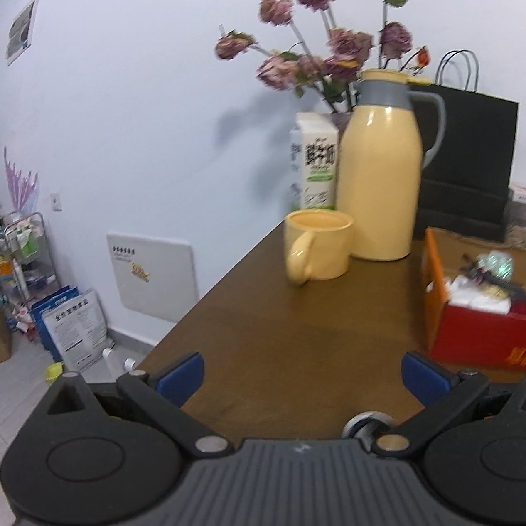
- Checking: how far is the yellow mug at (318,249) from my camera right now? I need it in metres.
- Around 0.424 metres.
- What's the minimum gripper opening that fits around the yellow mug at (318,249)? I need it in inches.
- Approximately 3.9 inches.
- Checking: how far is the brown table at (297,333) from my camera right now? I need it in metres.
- 0.342 metres from the camera.
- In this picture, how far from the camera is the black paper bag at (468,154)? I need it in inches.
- 20.8 inches.
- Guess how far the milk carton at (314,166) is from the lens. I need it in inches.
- Around 22.2 inches.
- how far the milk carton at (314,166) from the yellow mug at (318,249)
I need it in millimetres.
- I get 222 millimetres.
